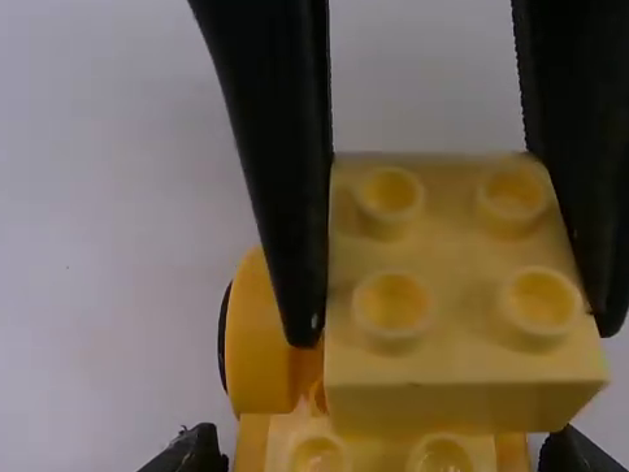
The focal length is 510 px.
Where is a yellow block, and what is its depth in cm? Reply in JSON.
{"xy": [460, 327], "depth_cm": 6.2}
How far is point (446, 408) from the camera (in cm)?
6.4
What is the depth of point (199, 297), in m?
0.130
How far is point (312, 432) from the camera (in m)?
0.071
